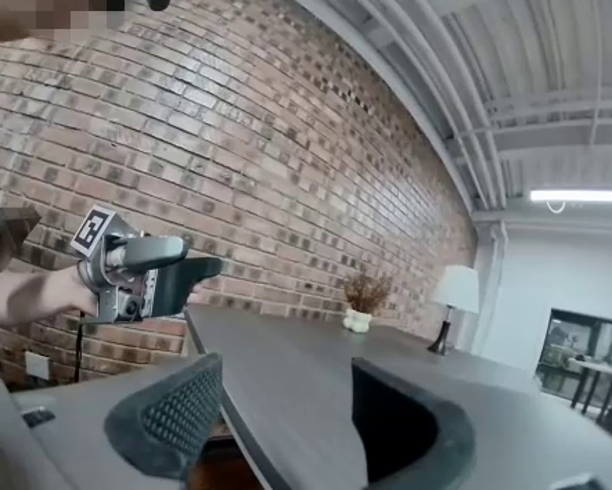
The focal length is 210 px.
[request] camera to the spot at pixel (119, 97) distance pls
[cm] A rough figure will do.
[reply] Looks like 44 centimeters.
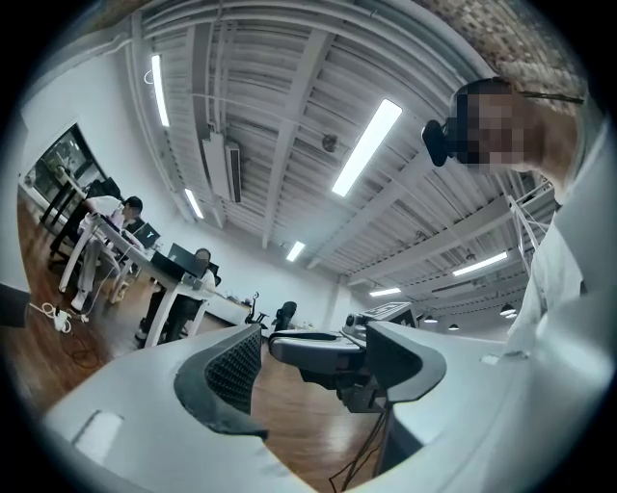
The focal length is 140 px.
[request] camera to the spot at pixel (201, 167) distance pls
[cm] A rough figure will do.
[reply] Looks like 232 centimeters.
